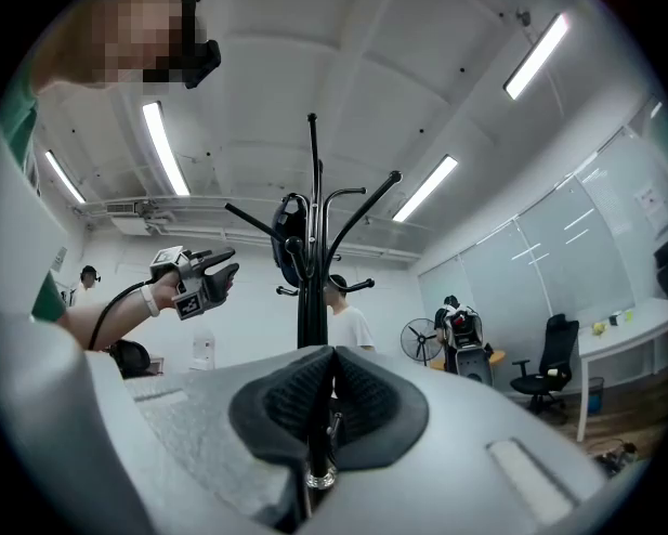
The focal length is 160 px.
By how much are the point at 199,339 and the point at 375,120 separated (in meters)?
4.216

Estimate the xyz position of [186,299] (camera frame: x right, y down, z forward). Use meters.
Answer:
(-0.280, 0.061, 0.247)

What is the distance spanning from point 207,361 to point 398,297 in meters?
3.645

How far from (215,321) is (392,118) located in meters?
4.097

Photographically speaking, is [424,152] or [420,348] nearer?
[424,152]

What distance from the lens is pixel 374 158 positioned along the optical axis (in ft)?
7.878

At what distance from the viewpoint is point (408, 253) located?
325.7 centimetres

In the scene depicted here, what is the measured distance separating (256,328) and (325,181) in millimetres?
2857

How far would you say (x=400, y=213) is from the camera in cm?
230.4

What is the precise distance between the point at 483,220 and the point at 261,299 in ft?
12.959

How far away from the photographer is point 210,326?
220.9 centimetres

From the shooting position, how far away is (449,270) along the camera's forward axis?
2661 millimetres

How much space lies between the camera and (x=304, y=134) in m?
2.022

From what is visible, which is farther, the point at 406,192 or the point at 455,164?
the point at 406,192

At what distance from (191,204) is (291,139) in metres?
2.122

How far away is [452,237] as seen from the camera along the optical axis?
2.677 meters

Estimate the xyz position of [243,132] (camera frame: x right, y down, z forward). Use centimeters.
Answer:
(-134.7, -198.4, 181.8)

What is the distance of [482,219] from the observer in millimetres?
2078

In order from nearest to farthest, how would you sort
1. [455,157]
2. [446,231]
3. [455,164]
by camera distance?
[455,164] < [455,157] < [446,231]

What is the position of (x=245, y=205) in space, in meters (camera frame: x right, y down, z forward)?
(-1.701, -1.189, 2.802)

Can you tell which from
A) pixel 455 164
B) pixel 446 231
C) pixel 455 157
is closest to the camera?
pixel 455 164

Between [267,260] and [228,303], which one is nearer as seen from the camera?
[228,303]

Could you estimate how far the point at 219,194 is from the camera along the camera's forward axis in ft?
8.748
